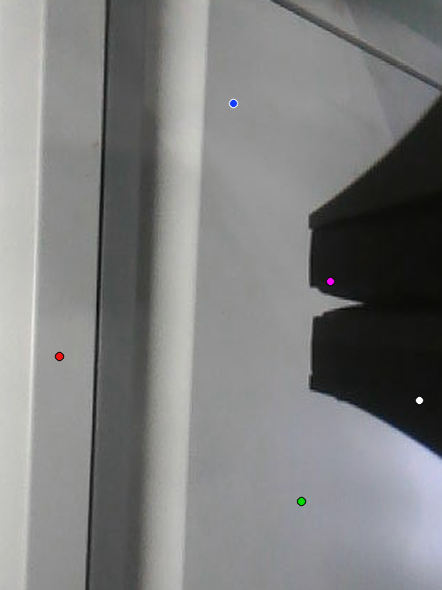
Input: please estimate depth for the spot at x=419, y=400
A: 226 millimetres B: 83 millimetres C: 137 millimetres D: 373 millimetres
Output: B: 83 millimetres
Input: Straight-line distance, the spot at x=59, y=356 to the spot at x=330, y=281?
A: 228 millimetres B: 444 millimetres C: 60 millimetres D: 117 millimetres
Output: D: 117 millimetres
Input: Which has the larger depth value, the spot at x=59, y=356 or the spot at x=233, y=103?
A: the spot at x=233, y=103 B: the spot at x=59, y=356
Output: A: the spot at x=233, y=103
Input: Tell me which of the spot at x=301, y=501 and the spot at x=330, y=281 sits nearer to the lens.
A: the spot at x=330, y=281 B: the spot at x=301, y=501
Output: A: the spot at x=330, y=281
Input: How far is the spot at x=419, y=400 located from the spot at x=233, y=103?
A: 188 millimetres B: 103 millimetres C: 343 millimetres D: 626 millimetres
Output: A: 188 millimetres
